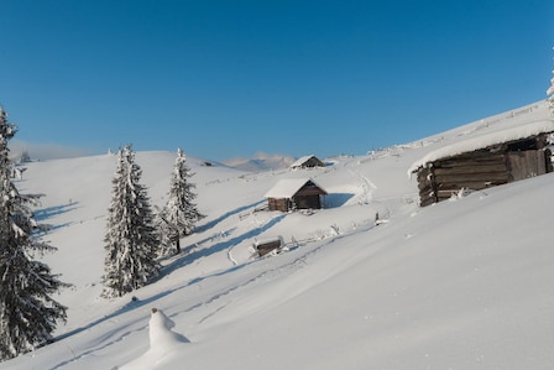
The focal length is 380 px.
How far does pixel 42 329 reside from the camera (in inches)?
700

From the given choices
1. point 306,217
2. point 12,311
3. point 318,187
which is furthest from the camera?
point 318,187

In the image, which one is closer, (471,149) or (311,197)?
(471,149)

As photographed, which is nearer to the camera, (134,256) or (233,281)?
(233,281)

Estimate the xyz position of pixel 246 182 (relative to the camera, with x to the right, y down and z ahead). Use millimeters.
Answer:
(-5866, -436, 72379)

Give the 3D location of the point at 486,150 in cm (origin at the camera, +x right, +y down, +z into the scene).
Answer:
(754, -124, 1380)

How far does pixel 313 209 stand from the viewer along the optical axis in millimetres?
46445

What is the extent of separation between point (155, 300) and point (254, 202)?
126 feet

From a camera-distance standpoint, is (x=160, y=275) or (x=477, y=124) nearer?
(x=160, y=275)

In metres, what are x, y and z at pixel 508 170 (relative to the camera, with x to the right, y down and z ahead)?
(8.11, -0.51, 13.42)

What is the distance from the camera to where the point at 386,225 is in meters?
12.4

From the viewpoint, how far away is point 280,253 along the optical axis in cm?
2331

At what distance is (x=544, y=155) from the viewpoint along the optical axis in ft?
41.6

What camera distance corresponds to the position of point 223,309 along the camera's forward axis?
983cm

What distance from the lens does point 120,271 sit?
111ft

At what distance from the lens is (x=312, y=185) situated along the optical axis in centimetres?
4928

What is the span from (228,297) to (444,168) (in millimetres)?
9607

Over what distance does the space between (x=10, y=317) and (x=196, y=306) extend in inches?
428

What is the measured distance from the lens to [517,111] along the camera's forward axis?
73248mm

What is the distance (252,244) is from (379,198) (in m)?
18.5

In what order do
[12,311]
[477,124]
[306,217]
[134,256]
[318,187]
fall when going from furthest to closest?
1. [477,124]
2. [318,187]
3. [306,217]
4. [134,256]
5. [12,311]

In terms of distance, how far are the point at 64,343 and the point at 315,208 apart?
124ft

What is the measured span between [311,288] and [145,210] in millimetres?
33487
